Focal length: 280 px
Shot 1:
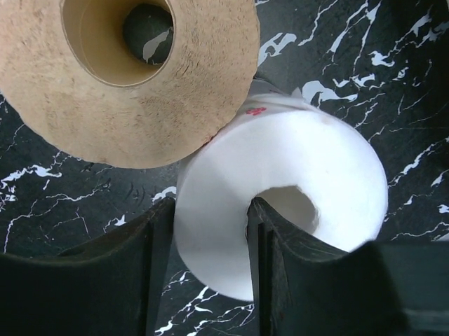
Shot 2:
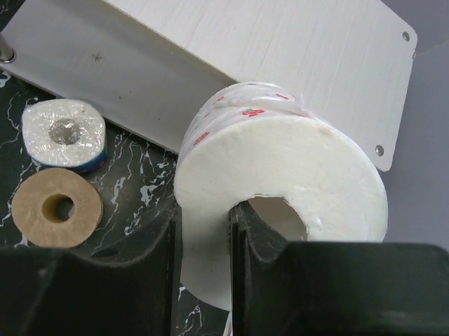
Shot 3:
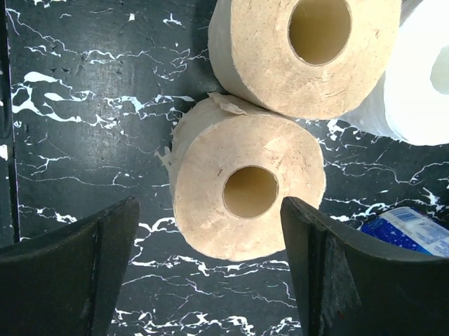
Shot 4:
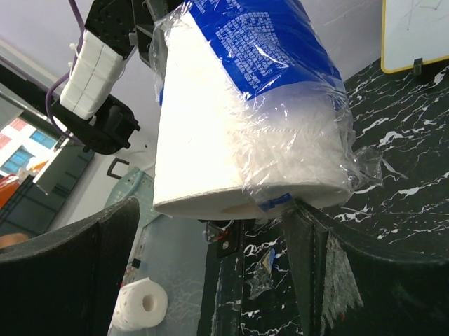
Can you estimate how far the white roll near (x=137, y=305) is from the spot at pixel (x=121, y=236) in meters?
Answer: About 0.645 m.
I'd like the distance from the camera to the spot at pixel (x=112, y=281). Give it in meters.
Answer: About 0.111 m.
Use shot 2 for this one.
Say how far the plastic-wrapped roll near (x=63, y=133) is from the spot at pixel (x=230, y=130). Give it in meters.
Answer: About 0.370 m.
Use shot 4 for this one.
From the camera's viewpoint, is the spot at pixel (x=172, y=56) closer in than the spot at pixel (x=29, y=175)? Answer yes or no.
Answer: Yes.
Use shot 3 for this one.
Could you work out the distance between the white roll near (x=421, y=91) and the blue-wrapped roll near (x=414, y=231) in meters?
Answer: About 0.184 m.
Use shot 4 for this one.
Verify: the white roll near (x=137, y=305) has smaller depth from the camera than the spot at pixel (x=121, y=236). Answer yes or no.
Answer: No.
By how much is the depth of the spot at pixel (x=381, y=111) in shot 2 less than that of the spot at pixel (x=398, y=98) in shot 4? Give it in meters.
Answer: 0.246 m.
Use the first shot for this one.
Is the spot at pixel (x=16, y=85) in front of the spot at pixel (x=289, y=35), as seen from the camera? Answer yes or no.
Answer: Yes.
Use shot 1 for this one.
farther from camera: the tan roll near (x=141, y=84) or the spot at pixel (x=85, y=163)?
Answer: The spot at pixel (x=85, y=163).
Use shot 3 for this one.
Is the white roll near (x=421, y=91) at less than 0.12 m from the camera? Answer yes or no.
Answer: No.
